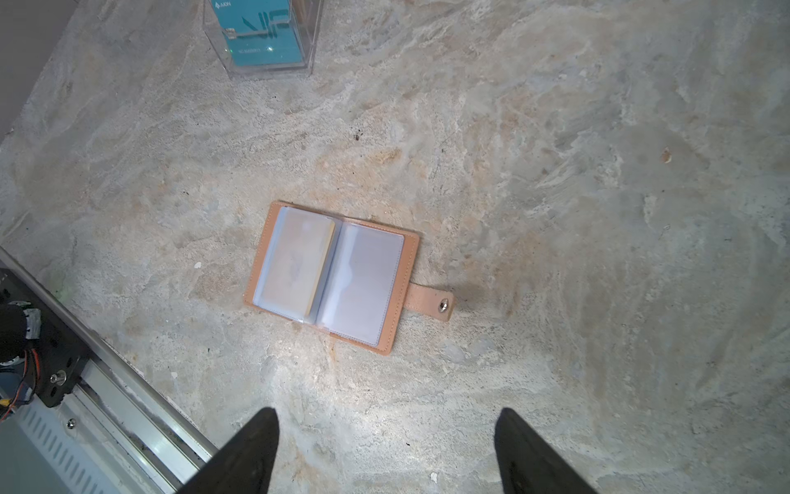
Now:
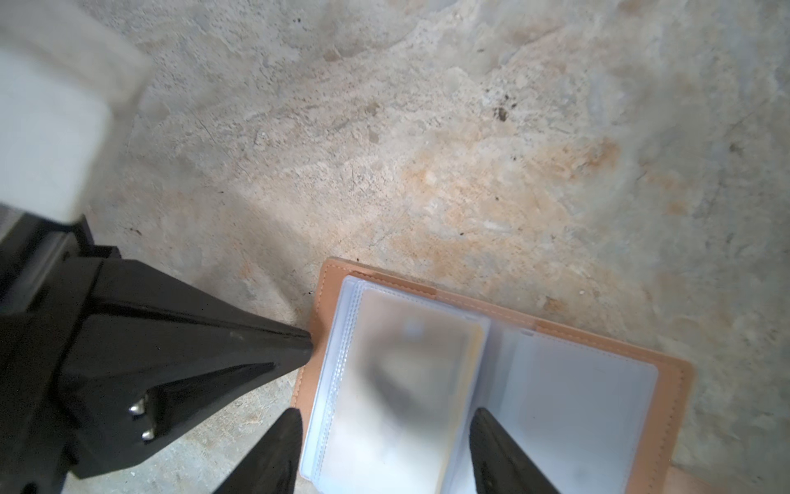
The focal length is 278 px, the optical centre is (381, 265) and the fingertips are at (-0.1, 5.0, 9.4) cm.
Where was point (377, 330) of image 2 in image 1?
[295, 229]
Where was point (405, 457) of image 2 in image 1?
[300, 285]
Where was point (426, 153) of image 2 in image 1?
[325, 154]
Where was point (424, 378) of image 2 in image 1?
[309, 249]
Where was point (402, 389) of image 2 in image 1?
[300, 254]
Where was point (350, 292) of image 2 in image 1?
[281, 214]
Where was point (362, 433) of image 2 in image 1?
[281, 276]
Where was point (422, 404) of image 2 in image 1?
[308, 260]
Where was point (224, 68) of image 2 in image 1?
[239, 117]
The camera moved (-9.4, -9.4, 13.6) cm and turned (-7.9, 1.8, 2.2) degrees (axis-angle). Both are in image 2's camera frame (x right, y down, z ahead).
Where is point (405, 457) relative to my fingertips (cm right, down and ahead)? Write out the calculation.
In image 1: (300, 285)
Lens distortion: small
Without the rotation = (300, 285) rotated by (7.9, -1.8, -2.2) degrees = (291, 250)
Shift in y = 250 − 457 = -207 px
Pixels from centre = 250 − 265 = -15 px
Depth = (focal length × move down − pixels from centre × move ahead) ÷ shift = (278 × (-9.4) − (-15) × 13.6) ÷ (-207) = (-2613.2 − (-204)) ÷ (-207) = -2409.2 ÷ (-207) = 11.6 cm
Right of the camera ≈ 1.1 cm
Down from the camera ≈ 7.5 cm
Offset = (right, down, depth) − fingertips = (1.1, 7.5, 11.6) − (-0.1, 5.0, 9.4) = (1.2, 2.5, 2.2) cm
Would the fingertips close on that exact spot? no
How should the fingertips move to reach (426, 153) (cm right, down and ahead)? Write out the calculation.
In image 1: (325, 154)
Lens distortion: small
Without the rotation = (325, 154) rotated by (7.9, -1.8, -2.2) degrees = (306, 108)
Shift in x = 306 − 426 = -120 px
Pixels from centre = 306 − 381 = -75 px
Depth = (focal length × move right − pixels from centre × move ahead) ÷ shift = (278 × (-9.4) − (-75) × 13.6) ÷ (-120) = (-2613.2 − (-1020)) ÷ (-120) = -1593.2 ÷ (-120) = 13.3 cm
Right of the camera ≈ 2.1 cm
Down from the camera ≈ -5.0 cm
Offset = (right, down, depth) − fingertips = (2.1, -5.0, 13.3) − (-0.1, 5.0, 9.4) = (2.2, -10.0, 3.9) cm
Would the fingertips close on that exact spot? no
